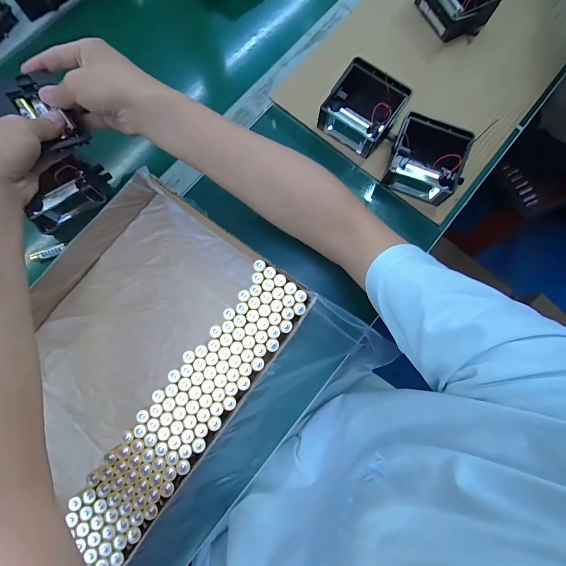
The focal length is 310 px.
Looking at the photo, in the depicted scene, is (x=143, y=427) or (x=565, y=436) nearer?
(x=565, y=436)

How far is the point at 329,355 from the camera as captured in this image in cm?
37.7

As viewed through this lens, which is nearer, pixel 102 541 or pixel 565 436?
pixel 565 436

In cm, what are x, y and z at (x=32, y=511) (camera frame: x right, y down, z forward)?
(-18.2, 16.6, 22.7)

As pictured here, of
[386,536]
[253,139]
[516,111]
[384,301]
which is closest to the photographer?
[386,536]

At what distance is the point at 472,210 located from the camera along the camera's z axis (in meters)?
1.003

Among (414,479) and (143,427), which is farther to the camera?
(143,427)

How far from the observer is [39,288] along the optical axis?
0.340m

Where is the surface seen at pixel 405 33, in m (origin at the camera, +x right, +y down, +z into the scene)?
(0.182, -0.368, 0.462)

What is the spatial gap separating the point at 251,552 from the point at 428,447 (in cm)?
19.2

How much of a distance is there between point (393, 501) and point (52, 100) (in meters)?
0.488

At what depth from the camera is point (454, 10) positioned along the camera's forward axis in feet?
1.448

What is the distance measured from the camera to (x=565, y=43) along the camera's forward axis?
1.480 feet

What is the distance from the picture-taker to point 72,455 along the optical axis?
34.9 cm

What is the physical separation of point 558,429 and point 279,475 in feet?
1.018

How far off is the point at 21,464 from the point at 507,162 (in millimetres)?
991

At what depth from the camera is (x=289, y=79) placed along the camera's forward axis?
0.474 meters

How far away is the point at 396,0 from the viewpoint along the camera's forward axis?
474 mm

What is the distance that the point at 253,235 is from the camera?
434mm

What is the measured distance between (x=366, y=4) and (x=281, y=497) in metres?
0.689

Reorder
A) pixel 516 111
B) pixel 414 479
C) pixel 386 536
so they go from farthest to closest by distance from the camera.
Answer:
pixel 516 111 → pixel 414 479 → pixel 386 536

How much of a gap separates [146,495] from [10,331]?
199mm

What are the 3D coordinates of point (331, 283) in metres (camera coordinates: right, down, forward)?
(0.064, 0.000, 0.412)
